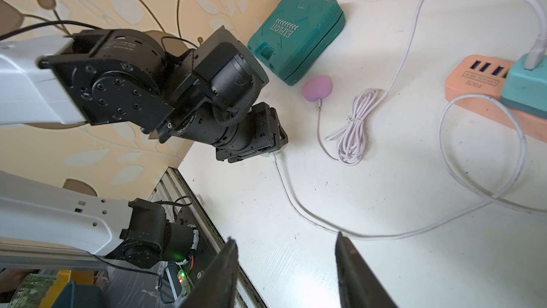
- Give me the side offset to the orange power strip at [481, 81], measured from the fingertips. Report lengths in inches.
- 8.5 inches to the right
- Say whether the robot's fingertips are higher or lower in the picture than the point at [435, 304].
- higher
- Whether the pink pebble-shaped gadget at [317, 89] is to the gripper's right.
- yes
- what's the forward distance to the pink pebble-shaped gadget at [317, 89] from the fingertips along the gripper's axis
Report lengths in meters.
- about 0.352 meters
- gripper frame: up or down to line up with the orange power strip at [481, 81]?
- up
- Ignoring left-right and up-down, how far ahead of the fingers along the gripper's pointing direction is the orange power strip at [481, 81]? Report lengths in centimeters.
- about 16.7 centimeters
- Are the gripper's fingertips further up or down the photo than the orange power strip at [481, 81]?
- down
